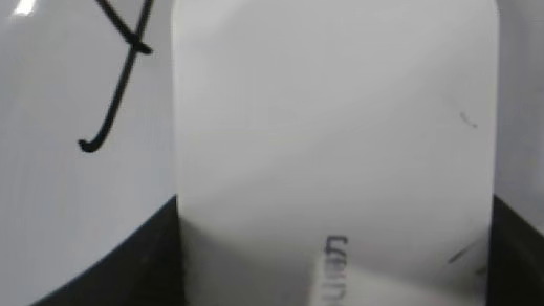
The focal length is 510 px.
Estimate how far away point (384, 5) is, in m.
0.09
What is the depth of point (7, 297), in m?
0.16
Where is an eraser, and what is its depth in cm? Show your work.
Location: (335, 92)
Edge pixels: (176, 162), (494, 162)
Size in the image = 494 - 176 = 318 px
Real size ~ 6.0 cm
Depth = focal length * real size / size in the image = 510 * 6.0 / 318 = 9.6 cm
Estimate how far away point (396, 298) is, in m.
0.10
